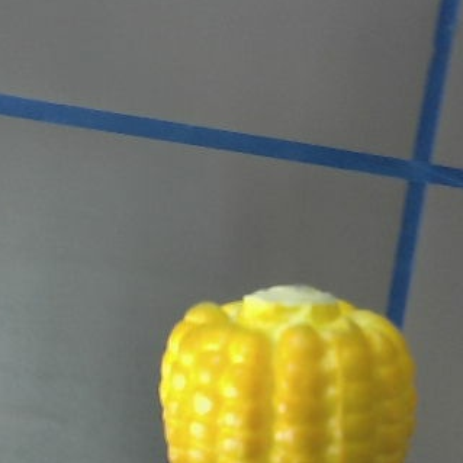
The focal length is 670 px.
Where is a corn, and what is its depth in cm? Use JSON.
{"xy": [288, 392], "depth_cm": 11.1}
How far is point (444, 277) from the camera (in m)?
0.34
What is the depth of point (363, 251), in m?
0.33
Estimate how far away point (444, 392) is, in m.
0.34
